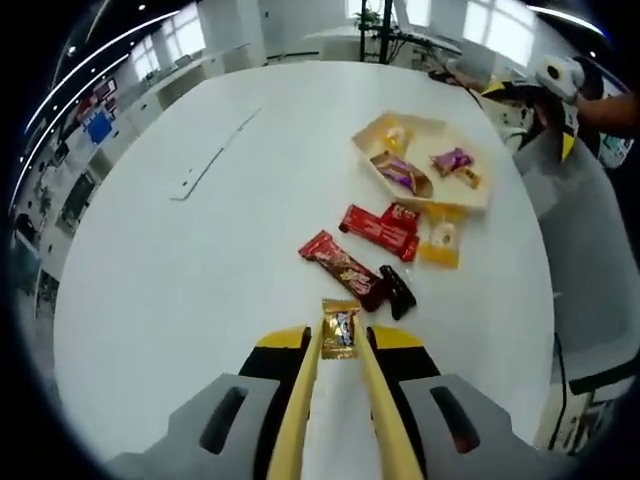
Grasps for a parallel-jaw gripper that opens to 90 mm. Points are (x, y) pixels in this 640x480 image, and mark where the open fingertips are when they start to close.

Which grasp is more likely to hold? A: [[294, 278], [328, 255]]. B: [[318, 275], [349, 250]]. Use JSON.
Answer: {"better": "B", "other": "finger_hits_object"}

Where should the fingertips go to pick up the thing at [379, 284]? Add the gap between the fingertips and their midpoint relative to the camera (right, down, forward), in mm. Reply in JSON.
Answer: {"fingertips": [[337, 299], [370, 262]], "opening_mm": 50, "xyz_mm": [19, 42, 203]}

